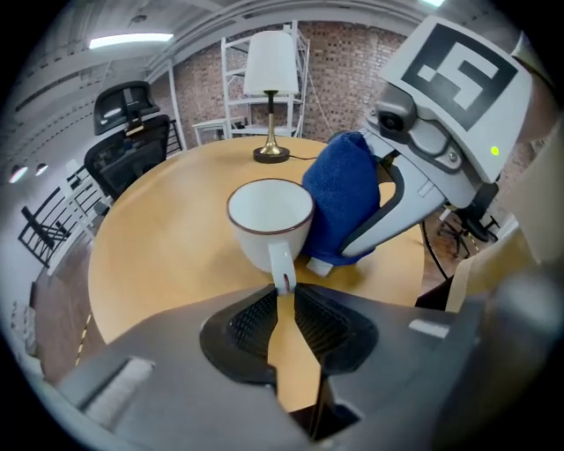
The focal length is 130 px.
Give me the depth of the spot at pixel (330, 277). 163 millimeters.
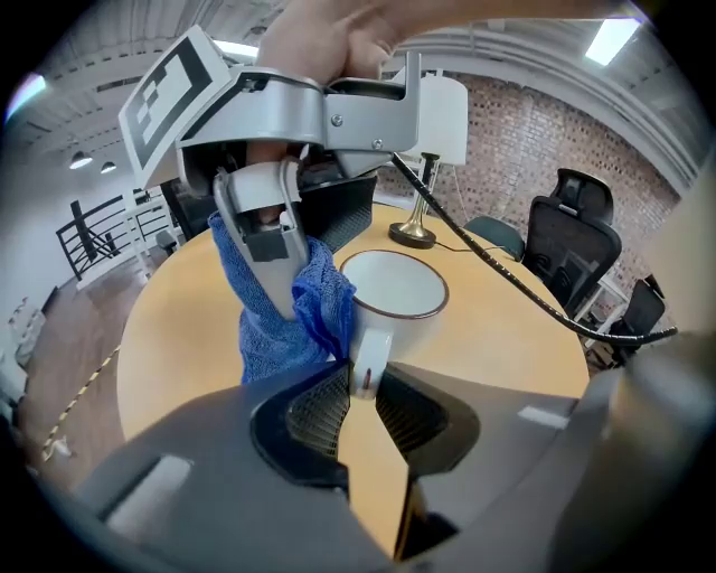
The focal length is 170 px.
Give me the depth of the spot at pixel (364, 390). 73 millimeters.
